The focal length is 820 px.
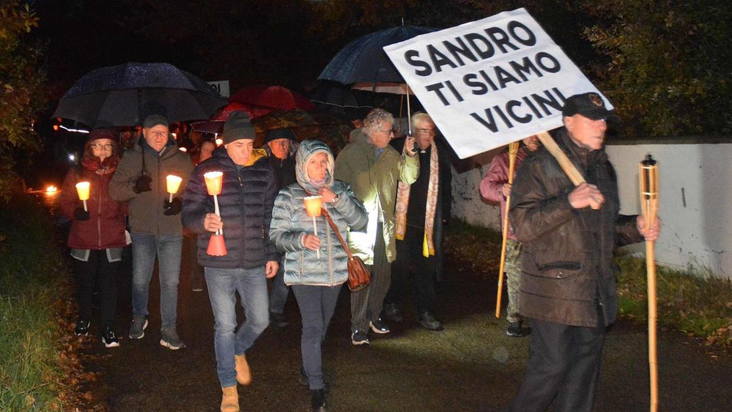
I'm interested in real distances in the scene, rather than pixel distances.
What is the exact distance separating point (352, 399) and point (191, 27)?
21622 millimetres

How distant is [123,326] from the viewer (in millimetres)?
8188

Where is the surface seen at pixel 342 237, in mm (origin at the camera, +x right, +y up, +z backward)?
(-159, -213, -5617)

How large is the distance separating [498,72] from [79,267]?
4.64 meters

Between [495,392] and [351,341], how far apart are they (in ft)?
5.98

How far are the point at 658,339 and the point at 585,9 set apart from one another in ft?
25.4

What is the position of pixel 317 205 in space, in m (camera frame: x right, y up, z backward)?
(-0.31, 0.01, -5.28)

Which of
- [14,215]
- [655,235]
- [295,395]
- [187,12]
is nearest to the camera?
[655,235]

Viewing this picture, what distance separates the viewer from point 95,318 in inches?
337

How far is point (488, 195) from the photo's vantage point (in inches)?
285

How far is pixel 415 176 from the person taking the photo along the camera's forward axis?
721cm

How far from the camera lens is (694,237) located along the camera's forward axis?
8.91 metres

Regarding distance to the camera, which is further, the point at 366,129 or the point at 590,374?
the point at 366,129

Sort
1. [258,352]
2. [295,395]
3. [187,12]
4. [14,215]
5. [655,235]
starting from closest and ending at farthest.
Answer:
1. [655,235]
2. [295,395]
3. [258,352]
4. [14,215]
5. [187,12]

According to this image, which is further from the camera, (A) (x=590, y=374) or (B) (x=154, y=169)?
(B) (x=154, y=169)

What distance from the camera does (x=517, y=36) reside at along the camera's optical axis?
16.5ft

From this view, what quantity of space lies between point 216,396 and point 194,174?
1.65m

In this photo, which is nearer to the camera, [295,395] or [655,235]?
[655,235]

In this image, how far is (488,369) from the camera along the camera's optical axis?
6508 mm

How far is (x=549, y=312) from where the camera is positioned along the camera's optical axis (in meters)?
4.36

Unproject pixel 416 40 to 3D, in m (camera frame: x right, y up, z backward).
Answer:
(0.30, 0.99, -4.87)

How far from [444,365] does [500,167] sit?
1881 mm

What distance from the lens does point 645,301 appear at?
27.5 feet
